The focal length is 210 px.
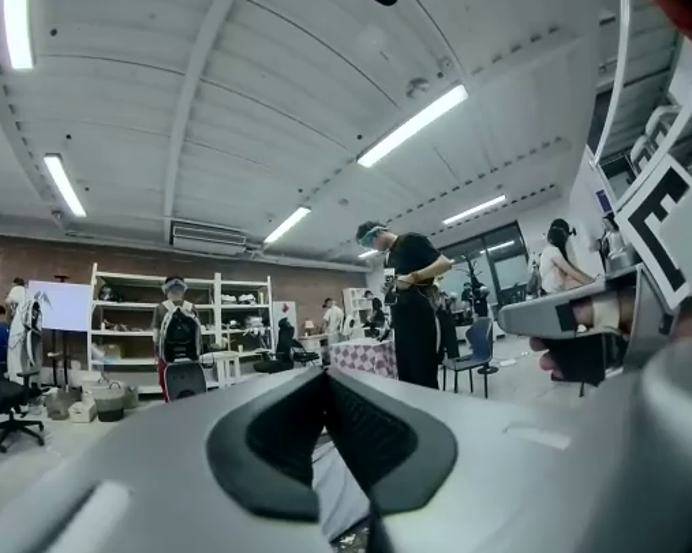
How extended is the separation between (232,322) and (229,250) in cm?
140.2

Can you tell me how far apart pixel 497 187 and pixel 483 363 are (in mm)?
3223

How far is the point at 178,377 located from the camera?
3.936ft

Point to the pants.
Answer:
(343, 485)

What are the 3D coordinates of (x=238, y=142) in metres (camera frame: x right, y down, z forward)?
(-1.107, -1.420, 1.729)

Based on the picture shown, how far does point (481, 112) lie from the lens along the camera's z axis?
1.714 meters

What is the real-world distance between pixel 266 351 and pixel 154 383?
6.370 ft

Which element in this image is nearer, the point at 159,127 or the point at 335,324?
the point at 159,127

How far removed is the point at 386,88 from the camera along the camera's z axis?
1.438 m

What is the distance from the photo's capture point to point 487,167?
2692 mm

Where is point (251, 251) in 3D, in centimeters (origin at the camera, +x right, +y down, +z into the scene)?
(-193.9, -50.4, 393.1)

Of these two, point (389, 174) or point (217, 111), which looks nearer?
point (217, 111)

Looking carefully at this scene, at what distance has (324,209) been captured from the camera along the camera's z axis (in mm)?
3379

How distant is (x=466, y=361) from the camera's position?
191.0 centimetres

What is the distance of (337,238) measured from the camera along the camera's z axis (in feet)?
15.326

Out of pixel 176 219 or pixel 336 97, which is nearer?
pixel 336 97

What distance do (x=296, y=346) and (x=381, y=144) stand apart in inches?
128.96

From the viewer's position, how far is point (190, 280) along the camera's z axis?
2.731 meters
